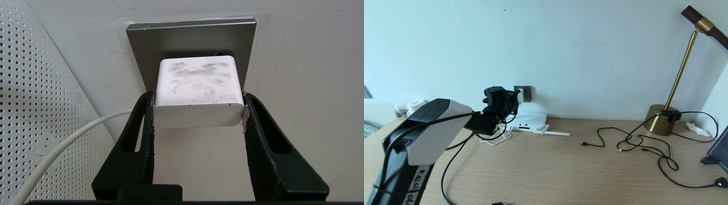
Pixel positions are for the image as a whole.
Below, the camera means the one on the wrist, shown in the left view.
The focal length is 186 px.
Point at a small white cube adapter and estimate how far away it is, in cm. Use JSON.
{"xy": [199, 91], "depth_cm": 12.0}
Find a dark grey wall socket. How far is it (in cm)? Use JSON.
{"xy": [190, 37], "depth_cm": 12.7}
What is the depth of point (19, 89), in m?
0.117
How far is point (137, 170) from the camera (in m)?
0.080
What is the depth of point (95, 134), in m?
0.215
